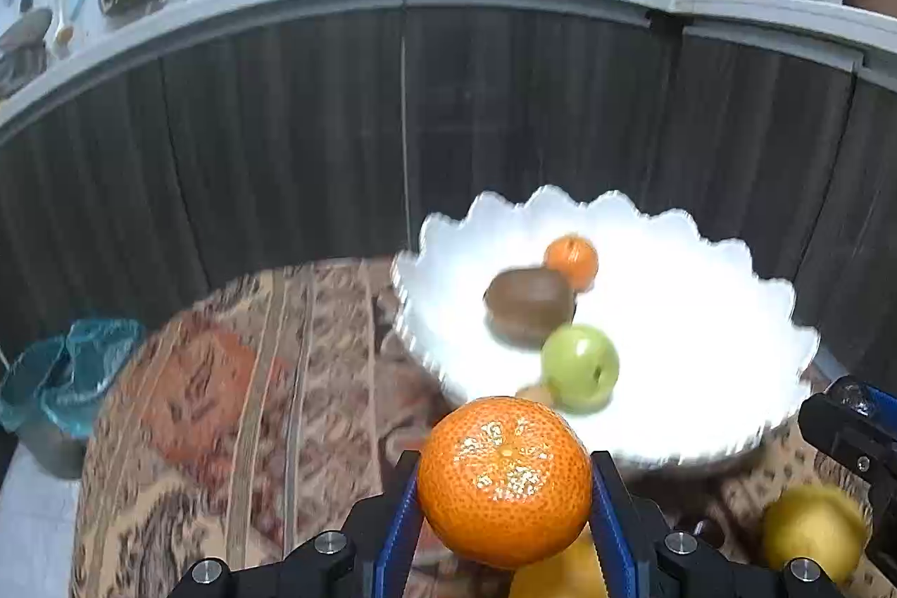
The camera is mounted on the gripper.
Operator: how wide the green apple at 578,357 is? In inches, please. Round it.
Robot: About 2 in across.
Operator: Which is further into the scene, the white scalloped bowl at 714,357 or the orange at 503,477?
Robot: I'd go with the white scalloped bowl.
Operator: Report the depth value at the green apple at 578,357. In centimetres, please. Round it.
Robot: Somewhere near 24 cm.
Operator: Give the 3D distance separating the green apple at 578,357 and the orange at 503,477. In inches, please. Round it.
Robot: That's roughly 6 in.
